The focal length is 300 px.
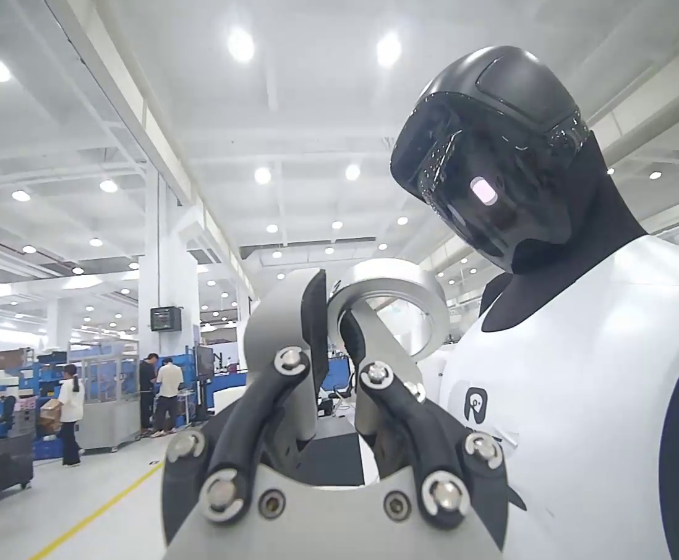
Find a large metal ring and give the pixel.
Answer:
[382, 274]

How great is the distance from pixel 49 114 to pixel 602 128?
798.2cm

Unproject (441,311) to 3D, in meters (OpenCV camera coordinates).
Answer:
(0.044, 0.013, 0.126)

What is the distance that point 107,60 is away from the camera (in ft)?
9.449

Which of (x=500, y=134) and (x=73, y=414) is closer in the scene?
(x=500, y=134)

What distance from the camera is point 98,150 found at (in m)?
4.304

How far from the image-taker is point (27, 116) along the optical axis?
3517 mm

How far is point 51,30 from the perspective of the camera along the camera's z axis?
8.870ft

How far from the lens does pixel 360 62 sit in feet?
12.106

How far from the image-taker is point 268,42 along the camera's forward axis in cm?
335.9

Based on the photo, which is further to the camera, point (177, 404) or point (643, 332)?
point (177, 404)

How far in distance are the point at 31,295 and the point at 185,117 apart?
19.049 feet

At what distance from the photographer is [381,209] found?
22.386 feet

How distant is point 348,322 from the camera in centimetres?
12.5

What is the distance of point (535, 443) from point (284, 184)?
19.572ft

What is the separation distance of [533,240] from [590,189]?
0.066 meters

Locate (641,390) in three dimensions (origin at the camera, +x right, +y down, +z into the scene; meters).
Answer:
(0.188, 0.068, 0.169)

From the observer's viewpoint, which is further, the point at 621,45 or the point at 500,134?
the point at 621,45
